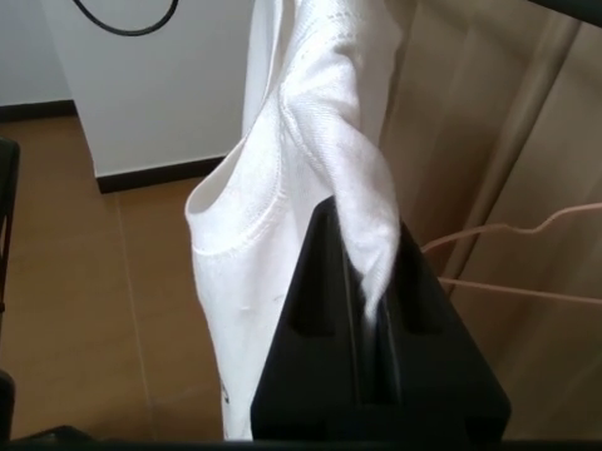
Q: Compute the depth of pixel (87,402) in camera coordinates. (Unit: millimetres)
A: Depth: 1311 millimetres.
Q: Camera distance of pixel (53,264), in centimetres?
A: I'd say 168.1 centimetres.
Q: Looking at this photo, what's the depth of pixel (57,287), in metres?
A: Close to 1.590 metres.
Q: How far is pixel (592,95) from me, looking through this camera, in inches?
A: 22.7 inches from the camera.
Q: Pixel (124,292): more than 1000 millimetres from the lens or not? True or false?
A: True
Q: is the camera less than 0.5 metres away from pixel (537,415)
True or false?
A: False
